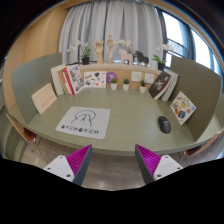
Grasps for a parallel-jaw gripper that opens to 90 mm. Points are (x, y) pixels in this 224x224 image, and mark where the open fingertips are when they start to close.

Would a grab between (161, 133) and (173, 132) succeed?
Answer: No

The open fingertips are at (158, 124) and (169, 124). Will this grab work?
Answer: Yes

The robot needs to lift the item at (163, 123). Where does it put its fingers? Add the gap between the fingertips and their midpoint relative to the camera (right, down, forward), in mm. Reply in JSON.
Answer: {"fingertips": [[158, 127], [171, 126]], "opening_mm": 89, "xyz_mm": [268, 77, 378]}

